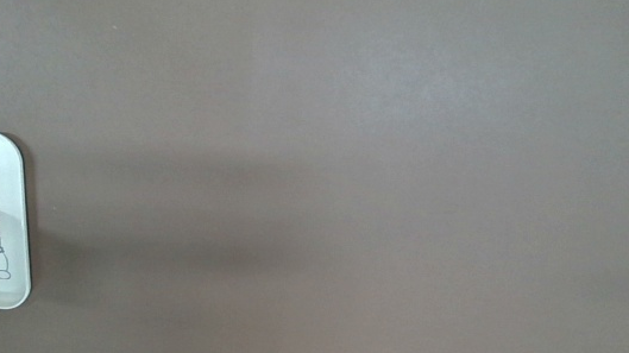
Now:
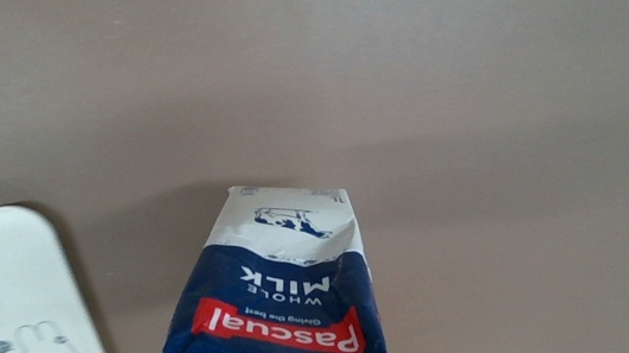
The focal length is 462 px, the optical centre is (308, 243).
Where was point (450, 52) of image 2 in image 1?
[348, 115]
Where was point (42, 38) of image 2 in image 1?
[60, 23]
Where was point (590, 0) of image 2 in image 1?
[458, 107]
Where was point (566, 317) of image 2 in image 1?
out of view
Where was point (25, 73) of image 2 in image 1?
[41, 43]
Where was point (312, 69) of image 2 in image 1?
[244, 99]
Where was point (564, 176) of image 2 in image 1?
[422, 234]
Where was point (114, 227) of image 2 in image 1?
[69, 173]
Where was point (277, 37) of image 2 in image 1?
[225, 69]
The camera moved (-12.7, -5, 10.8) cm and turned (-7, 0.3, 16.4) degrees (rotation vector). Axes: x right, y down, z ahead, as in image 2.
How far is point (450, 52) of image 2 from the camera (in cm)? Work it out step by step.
Match in image 1: (348, 115)
Lens distortion: small
Corrected for the turn = (348, 115) rotated by (7, -0.3, -16.4) degrees = (300, 46)
Disparity in x = 300 − 450 = -150 px
Pixels from centre = 300 − 308 = -8 px
Depth = (focal length × move right − pixels from centre × move ahead) ÷ disparity = (462 × (-12.7) − (-8) × 10.8) ÷ (-150) = (-5867.4 − (-86.4)) ÷ (-150) = -5781 ÷ (-150) = 38.5 cm
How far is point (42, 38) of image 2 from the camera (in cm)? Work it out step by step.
Match in image 1: (60, 23)
Lens distortion: small
Corrected for the turn = (60, 23) rotated by (7, -0.3, -16.4) degrees = (-21, 36)
Disparity in x = -21 − 42 = -63 px
Pixels from centre = -21 − 308 = -329 px
Depth = (focal length × move right − pixels from centre × move ahead) ÷ disparity = (462 × (-12.7) − (-329) × 10.8) ÷ (-63) = (-5867.4 − (-3553.2)) ÷ (-63) = -2314.2 ÷ (-63) = 36.7 cm
